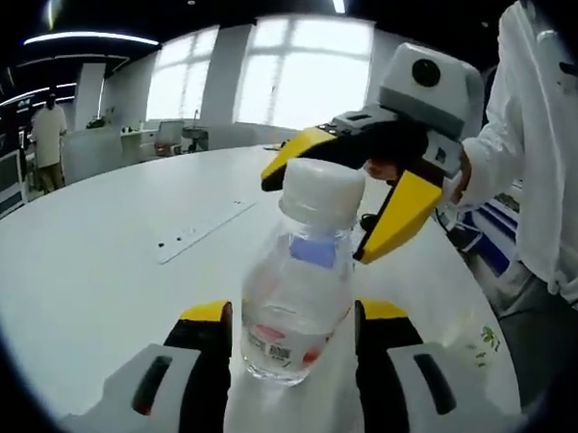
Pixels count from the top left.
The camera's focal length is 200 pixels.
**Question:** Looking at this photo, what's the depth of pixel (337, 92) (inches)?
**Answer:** 82.7 in.

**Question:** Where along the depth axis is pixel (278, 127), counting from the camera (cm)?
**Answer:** 247.5 cm.

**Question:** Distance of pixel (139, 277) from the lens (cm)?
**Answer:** 20.1 cm.

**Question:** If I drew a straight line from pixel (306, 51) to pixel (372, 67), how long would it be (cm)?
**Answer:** 88.6 cm.

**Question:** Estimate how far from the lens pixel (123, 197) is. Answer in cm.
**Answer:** 37.9 cm.

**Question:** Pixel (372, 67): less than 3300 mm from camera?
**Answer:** Yes.

